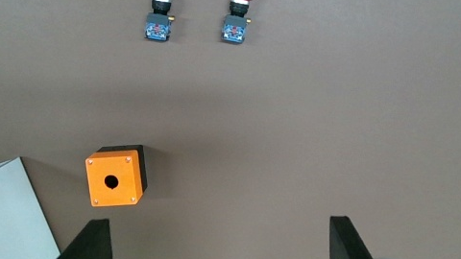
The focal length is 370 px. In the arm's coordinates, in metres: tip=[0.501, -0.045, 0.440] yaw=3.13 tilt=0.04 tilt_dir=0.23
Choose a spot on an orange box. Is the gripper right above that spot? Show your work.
Orange box: pixel (115, 168)
Going straight down, the gripper lands at: (245, 91)
Error right in the picture ≈ -0.198 m
Error up in the picture ≈ -0.109 m
Picture right, in the arm's axes = (cos(yaw), sin(yaw)) = (cos(3.13), sin(3.13)) = (-1.000, 0.012)
Picture up, in the arm's axes = (-sin(yaw), cos(yaw)) = (-0.012, -1.000)
Move = error right × picture right + error up × picture up = -0.198 × (-1.000, 0.012) + (-0.109) × (-0.012, -1.000) = (0.199, 0.107) m
New position = tip + move = (0.501, -0.045) + (0.199, 0.107) = (0.700, 0.062) m
Distance to move = √(0.199² + 0.107²) = 0.226 m
Lined up (within 0.02 m)? 0.226 ≥ 0.02, so no
